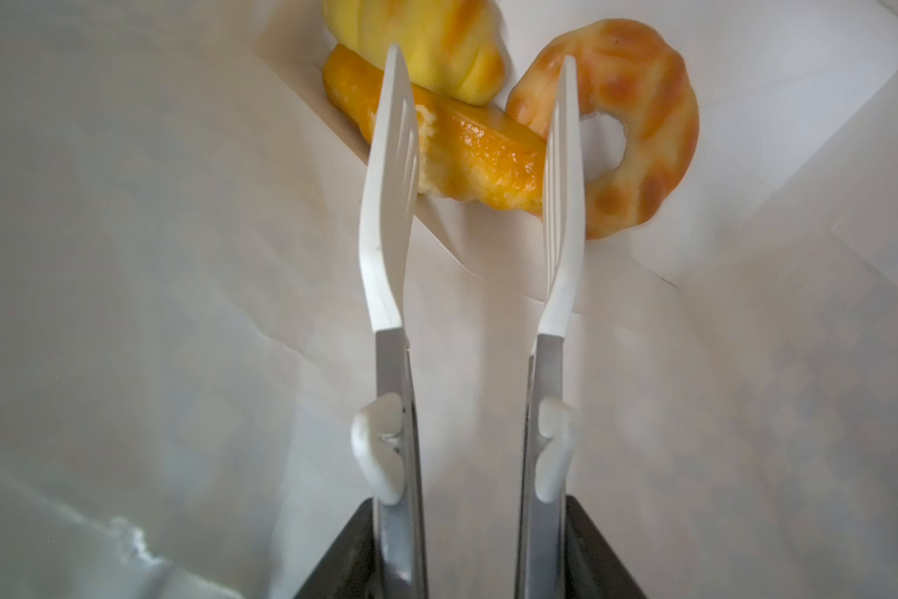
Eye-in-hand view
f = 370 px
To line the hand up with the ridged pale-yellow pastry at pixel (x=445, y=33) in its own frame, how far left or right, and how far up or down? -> 0.009 meters left and 0.120 meters up
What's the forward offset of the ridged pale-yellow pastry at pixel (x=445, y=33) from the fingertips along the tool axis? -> 0.143 meters
